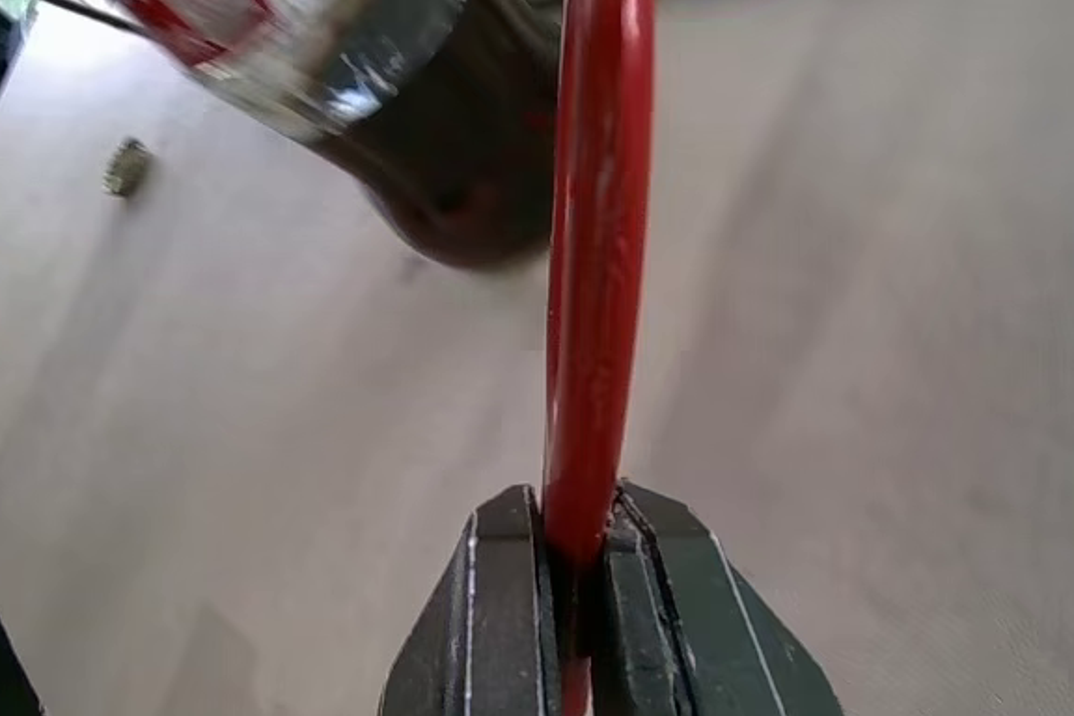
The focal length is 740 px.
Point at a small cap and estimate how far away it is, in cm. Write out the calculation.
Pixel: (129, 166)
Edges: (110, 195), (145, 144)
Apparent size = √((145 − 110)² + (195 − 144)²) = 62 px
Physical size ≈ 2.9 cm
Distance from the camera = focal length × physical size / apparent size = 740 × 2.9 / 62 = 34.6 cm
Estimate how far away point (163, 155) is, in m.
0.320
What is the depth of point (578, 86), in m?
0.060
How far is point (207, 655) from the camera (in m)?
0.200
